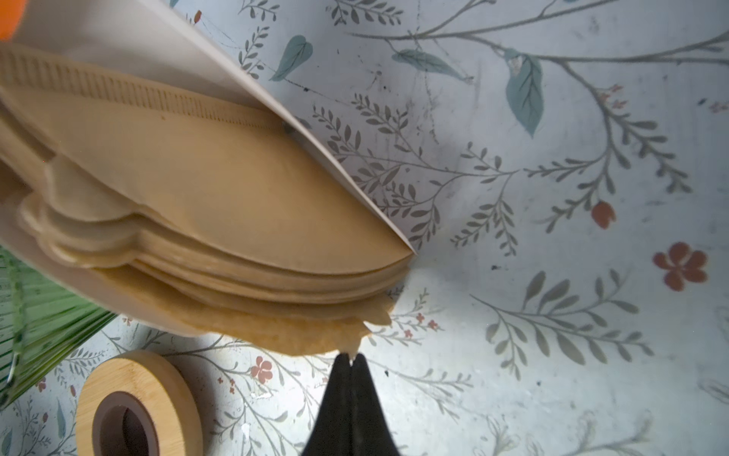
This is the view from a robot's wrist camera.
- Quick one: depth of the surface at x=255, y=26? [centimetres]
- 16.7 centimetres.
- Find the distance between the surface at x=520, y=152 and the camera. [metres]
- 0.120 metres.
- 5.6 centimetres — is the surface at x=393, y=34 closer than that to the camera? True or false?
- False.
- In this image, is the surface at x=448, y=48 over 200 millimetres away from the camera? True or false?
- False.
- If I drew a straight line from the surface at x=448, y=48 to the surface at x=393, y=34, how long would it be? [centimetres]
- 3.1 centimetres.
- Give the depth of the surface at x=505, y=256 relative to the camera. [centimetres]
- 12.1 centimetres.
